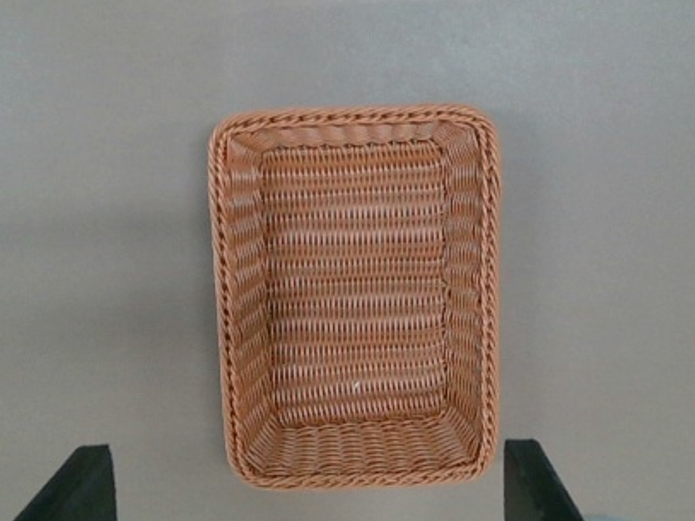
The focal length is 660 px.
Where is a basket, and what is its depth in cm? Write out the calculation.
Position in the image: (356, 214)
Edge pixels: (351, 107), (366, 486)
Apparent size = sqrt((366 - 351)^2 + (486 - 107)^2) = 379 px
Physical size ≈ 34.6 cm
Depth = focal length * physical size / apparent size = 660 * 34.6 / 379 = 60.3 cm
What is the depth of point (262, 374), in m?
0.64
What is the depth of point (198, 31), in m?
0.60
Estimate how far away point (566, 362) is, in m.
0.65
